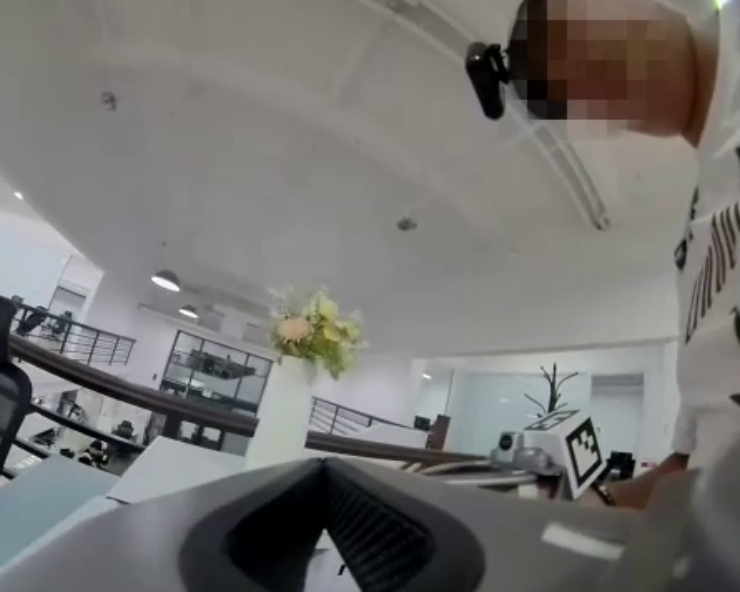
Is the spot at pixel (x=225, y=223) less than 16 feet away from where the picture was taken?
yes

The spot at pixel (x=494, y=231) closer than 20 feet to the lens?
yes

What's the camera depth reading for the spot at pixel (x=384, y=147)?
roughly 7.8 feet

